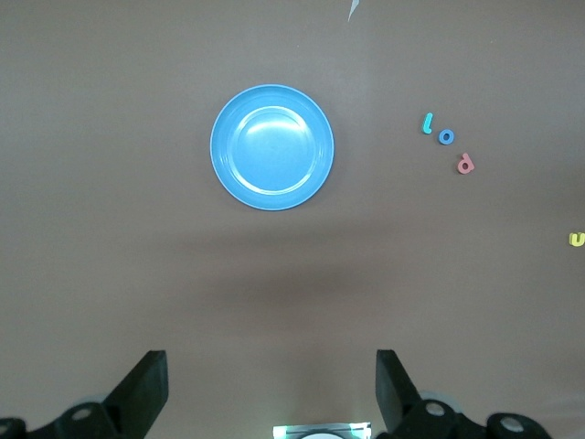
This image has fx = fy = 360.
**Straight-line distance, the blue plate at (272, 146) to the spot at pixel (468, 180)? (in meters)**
0.342

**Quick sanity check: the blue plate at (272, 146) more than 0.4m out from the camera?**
Yes

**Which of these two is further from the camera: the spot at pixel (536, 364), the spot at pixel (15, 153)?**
spot at pixel (536, 364)

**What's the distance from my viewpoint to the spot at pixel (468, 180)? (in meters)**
0.610

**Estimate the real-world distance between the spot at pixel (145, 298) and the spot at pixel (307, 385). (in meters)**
0.346

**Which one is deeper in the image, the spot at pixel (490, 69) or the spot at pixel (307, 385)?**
spot at pixel (307, 385)

